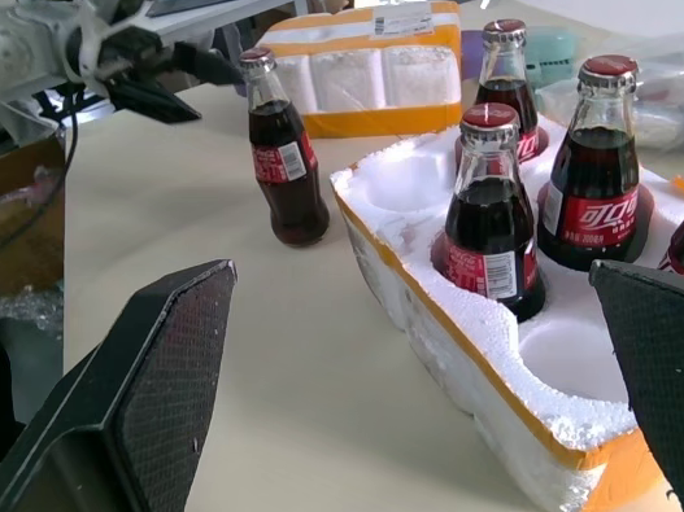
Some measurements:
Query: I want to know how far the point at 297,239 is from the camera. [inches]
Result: 18.5in.
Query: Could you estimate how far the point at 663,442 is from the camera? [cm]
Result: 8.0cm.
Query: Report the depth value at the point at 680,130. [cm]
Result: 46.3cm.
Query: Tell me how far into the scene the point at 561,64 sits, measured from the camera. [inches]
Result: 25.3in.
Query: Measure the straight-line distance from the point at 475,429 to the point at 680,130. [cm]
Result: 35.2cm.
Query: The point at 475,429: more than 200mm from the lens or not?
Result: Yes.
